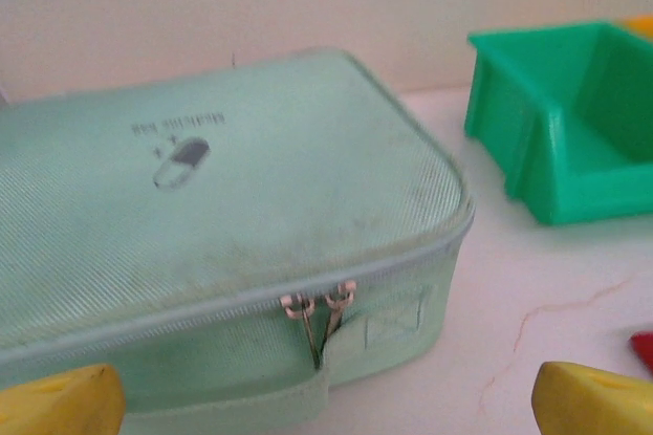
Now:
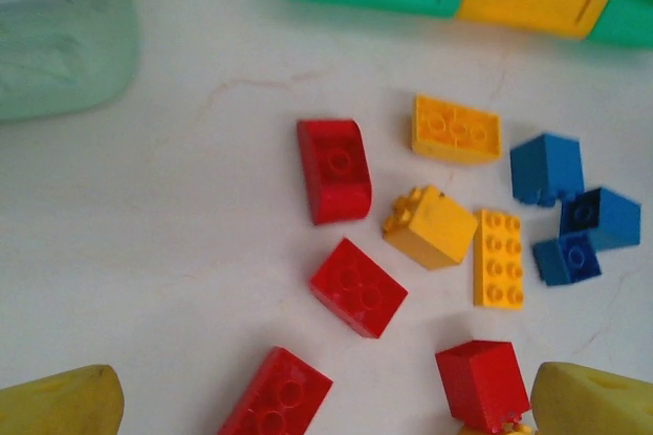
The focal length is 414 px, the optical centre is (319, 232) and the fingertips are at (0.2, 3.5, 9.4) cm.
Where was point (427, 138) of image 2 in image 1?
out of view
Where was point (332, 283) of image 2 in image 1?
out of view
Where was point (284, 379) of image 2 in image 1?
out of view
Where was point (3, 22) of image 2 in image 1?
[390, 279]
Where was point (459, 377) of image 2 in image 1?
out of view
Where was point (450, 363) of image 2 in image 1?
out of view
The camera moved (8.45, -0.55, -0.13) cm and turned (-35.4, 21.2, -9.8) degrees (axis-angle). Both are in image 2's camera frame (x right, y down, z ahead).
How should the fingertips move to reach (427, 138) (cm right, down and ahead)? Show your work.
Match in image 1: out of view, so can't triangulate
Estimated depth ≈ 25.8 cm
Right of the camera = (x - centre x) × depth / focal length = (427 - 319) × 25.8 / 414 = 6.7 cm
Down from the camera = (y - centre y) × depth / focal length = (138 - 232) × 25.8 / 414 = -5.9 cm
From the fingertips = (right, down, depth) - fingertips = (6.7, -5.9, 25.8) - (0.2, 3.5, 9.4) = (6.5, -9.4, 16.4) cm
Between the fingers? no
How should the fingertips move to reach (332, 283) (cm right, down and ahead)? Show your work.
Match in image 1: out of view, so can't triangulate
Estimated depth ≈ 21.2 cm
Right of the camera = (x - centre x) × depth / focal length = (332 - 319) × 21.2 / 414 = 0.7 cm
Down from the camera = (y - centre y) × depth / focal length = (283 - 232) × 21.2 / 414 = 2.6 cm
From the fingertips = (right, down, depth) - fingertips = (0.7, 2.6, 21.2) - (0.2, 3.5, 9.4) = (0.5, -0.9, 11.8) cm
Between the fingers? no
